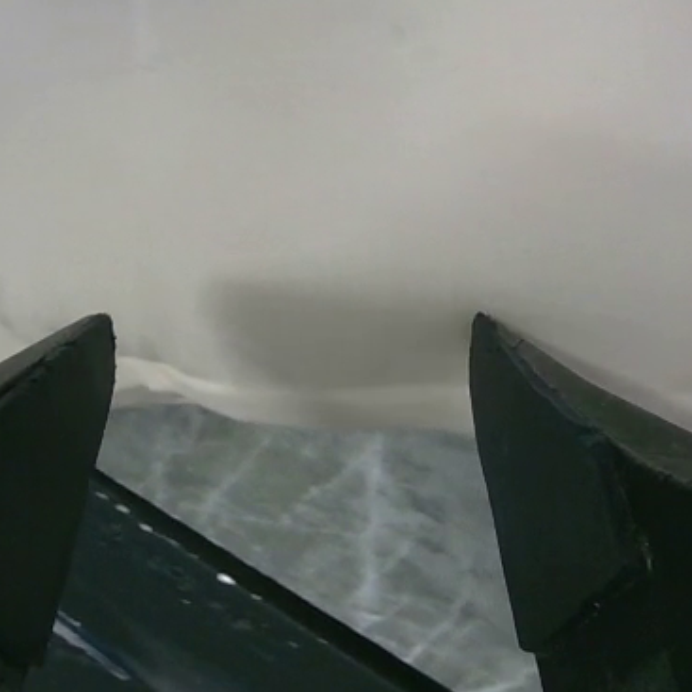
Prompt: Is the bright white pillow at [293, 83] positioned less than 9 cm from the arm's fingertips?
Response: yes

